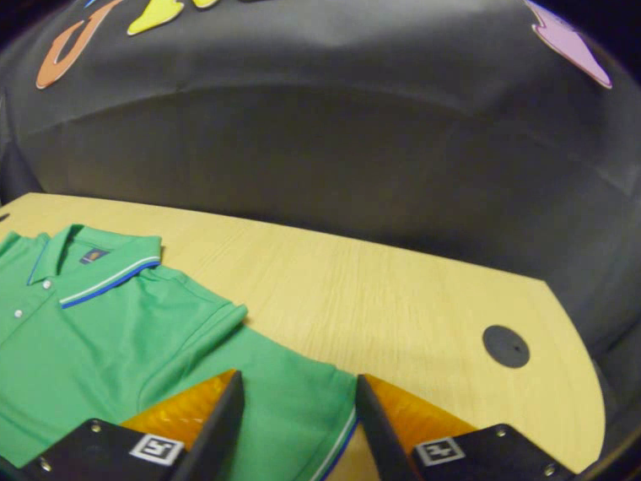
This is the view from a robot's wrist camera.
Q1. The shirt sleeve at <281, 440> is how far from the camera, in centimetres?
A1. 9.9 centimetres

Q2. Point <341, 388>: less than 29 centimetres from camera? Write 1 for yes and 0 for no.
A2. 1

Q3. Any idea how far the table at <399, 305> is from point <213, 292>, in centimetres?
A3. 15.0 centimetres

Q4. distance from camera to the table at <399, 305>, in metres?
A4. 0.209 metres

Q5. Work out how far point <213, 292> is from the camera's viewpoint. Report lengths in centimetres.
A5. 19.4 centimetres

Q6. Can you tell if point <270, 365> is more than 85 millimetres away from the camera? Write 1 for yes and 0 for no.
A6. 1

